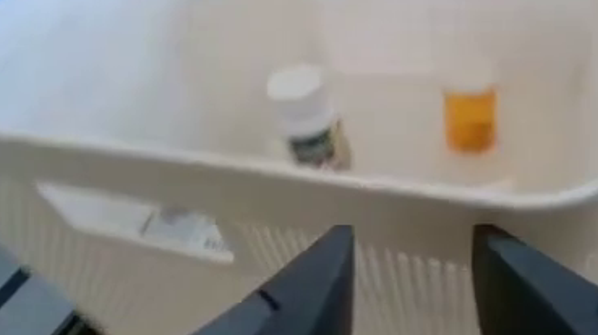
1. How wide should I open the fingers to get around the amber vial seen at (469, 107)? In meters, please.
I'd estimate 0.038 m.
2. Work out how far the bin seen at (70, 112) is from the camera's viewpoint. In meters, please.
Depth: 0.305 m.
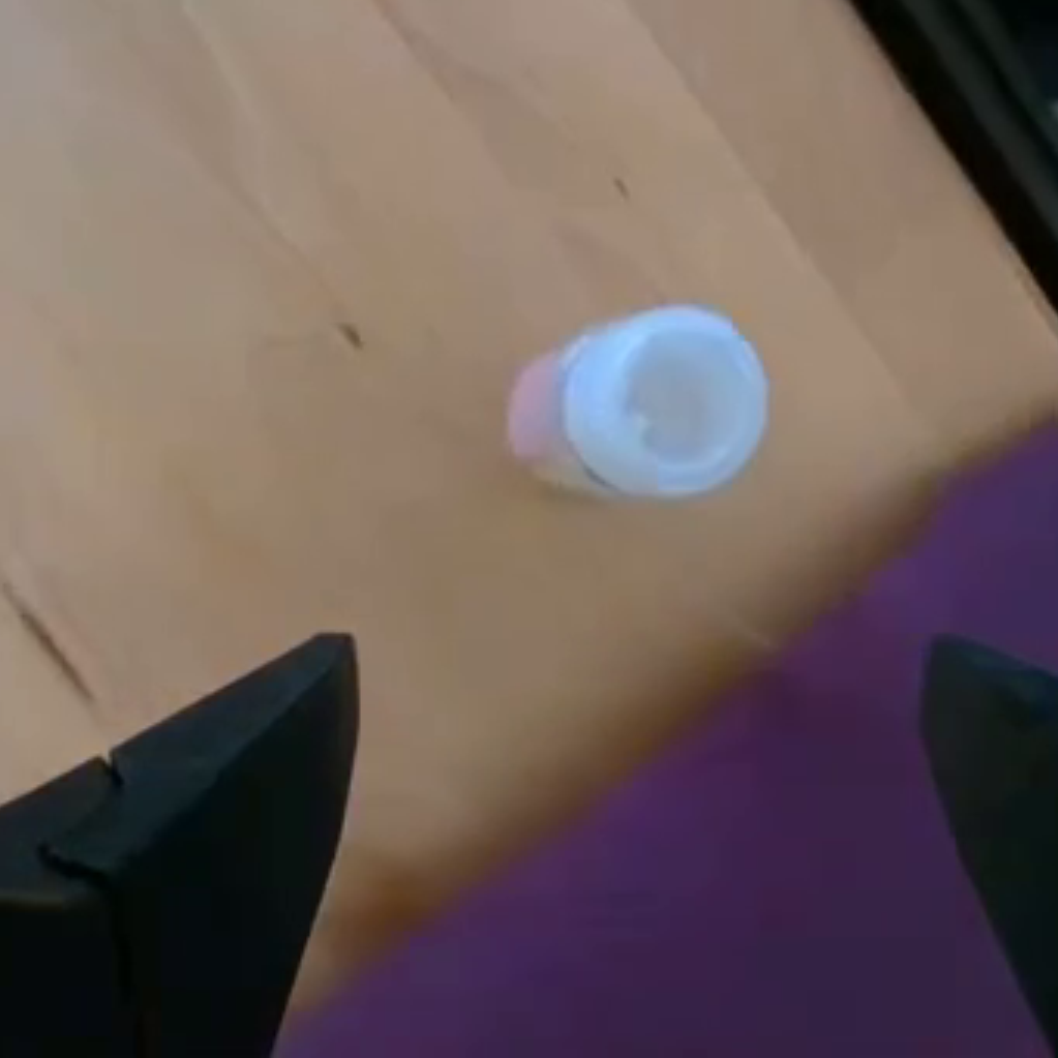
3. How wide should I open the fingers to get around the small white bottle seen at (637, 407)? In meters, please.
I'd estimate 0.031 m.
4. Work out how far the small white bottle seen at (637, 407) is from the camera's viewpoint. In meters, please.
Depth: 0.172 m.
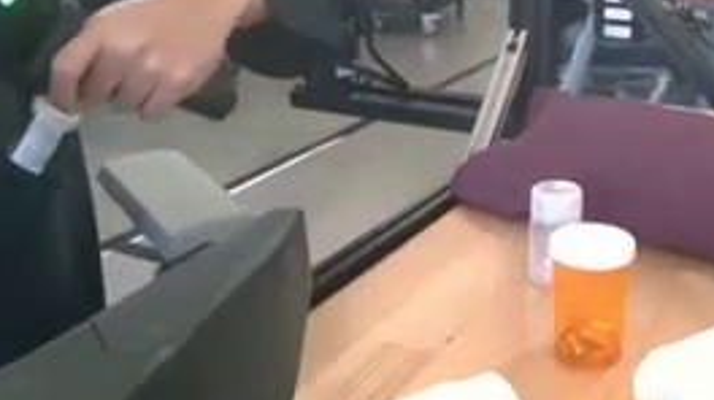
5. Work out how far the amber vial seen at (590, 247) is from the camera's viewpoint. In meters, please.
Depth: 0.464 m.
